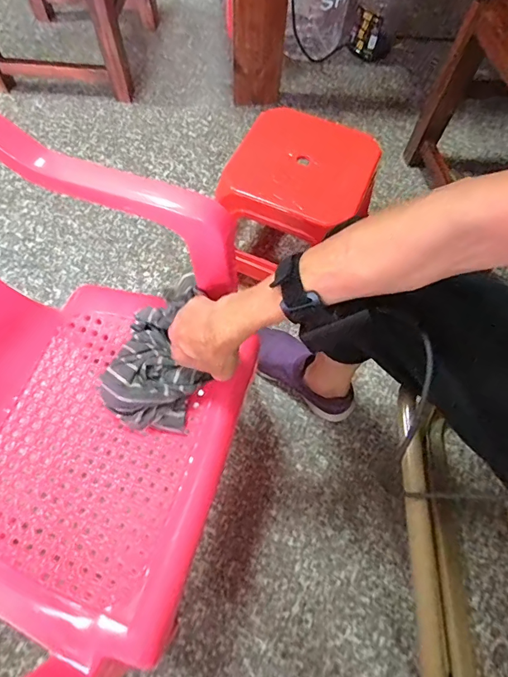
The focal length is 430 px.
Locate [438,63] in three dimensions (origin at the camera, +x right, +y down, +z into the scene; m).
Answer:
(0.635, -0.947, 1.366)

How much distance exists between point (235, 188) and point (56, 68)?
772mm

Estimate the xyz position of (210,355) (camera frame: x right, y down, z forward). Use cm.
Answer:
(-4.3, 1.4, 42.7)

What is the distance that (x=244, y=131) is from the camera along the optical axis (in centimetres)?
111.5

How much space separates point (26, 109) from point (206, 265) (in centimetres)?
103.4

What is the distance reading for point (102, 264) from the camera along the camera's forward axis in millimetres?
947

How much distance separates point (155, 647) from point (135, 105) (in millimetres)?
1208

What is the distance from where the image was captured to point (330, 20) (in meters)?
1.212

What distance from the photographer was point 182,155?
3.525ft

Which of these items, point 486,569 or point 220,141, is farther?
point 220,141

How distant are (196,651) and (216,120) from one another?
1.168 meters

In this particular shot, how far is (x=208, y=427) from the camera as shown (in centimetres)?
51.2

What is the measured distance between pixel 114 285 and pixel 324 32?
1063 mm

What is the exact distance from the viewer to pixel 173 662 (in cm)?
70.9

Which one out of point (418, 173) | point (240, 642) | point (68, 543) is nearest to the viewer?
point (68, 543)

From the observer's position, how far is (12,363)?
536 millimetres

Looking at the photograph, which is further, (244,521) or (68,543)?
(244,521)

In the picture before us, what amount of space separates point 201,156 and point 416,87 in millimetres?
742

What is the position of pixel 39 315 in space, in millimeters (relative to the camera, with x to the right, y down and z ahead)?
(-279, -33, 548)

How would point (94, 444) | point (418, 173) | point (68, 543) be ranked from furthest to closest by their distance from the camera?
point (418, 173), point (94, 444), point (68, 543)

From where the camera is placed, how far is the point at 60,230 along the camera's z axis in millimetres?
976

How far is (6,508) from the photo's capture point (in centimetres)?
49.5

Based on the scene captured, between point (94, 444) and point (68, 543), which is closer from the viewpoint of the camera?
point (68, 543)
